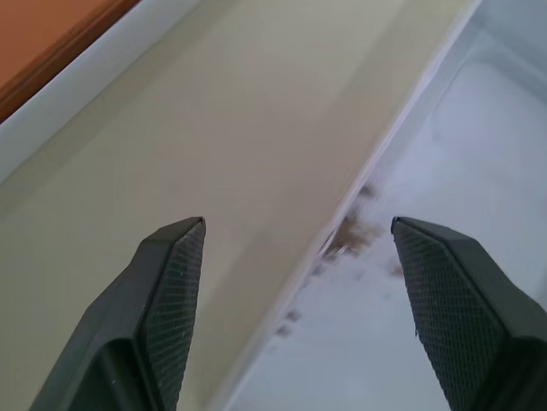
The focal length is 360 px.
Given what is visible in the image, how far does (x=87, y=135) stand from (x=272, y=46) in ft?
0.29

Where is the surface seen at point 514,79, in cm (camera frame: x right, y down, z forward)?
(11.8, -6.2, 17.4)

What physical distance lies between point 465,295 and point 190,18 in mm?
150

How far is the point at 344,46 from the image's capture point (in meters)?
0.17

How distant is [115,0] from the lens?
133mm

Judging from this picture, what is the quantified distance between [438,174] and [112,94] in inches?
5.57

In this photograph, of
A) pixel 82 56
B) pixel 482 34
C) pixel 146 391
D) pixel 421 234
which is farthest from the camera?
pixel 482 34

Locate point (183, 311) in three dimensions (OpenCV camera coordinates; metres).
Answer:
(-0.020, 0.023, 0.079)

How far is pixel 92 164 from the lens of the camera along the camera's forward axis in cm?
13.6

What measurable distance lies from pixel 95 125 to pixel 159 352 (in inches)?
4.17

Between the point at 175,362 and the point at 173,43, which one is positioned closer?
the point at 175,362

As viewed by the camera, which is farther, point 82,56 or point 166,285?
point 82,56

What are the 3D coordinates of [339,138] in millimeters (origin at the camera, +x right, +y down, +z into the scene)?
(28, -29, 154)

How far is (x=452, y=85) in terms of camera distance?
0.17m

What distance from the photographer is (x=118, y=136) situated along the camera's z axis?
0.457 ft

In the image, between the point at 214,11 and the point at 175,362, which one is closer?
the point at 175,362

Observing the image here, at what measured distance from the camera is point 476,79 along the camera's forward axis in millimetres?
171

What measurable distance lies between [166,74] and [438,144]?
0.12 m

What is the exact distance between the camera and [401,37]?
0.555 ft

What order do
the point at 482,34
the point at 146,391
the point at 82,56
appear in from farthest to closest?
the point at 482,34, the point at 82,56, the point at 146,391

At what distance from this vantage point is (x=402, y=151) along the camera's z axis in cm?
15.7

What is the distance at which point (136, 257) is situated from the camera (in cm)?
7.1

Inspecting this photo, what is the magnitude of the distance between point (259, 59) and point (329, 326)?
0.378 feet
